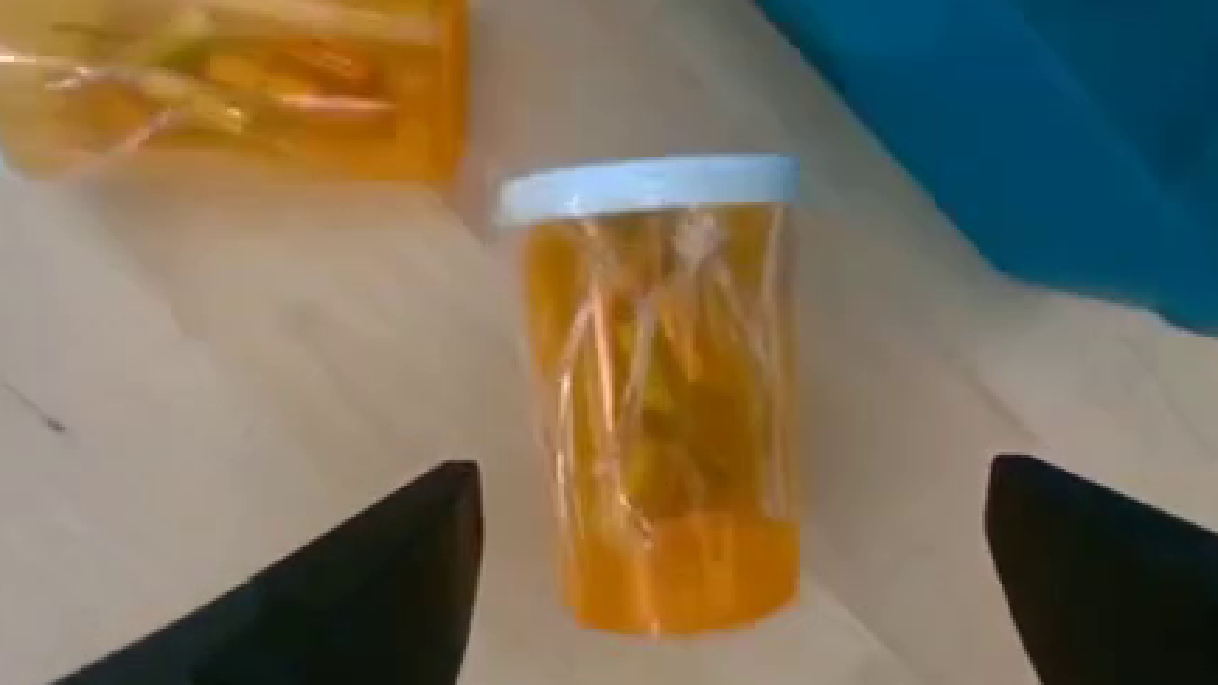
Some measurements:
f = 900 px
Query: How far should the jaws open to grab the orange bottle at (663, 391)? Use a full sentence.
Result: The true width of the orange bottle at (663, 391) is 3.6 centimeters.
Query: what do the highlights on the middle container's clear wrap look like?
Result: Thin, shiny streaks
Query: Okay, and how long is the orange bottle at (663, 391)? Use a full sentence.
Result: Along its longest axis, the orange bottle at (663, 391) measures 6.6 centimeters.
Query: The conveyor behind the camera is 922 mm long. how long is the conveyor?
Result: The conveyor is 922 mm long.
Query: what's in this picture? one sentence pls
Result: Two orange translucent containers wrapped in shiny clear plastic lie on a pale surface, with a blue object in one corner and dark gripper fingers at the bottom.
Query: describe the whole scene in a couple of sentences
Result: A translucent orange container with a white lid sits near the middle of a pale surface, between two dark gripper fingers. Another orange container is partly cut off at the upper left, and a big blue object fills the upper right corner. The image is a bit blurry.
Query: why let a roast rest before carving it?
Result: Resting lets the juices settle back into the meat, so less runs out when you cut it.
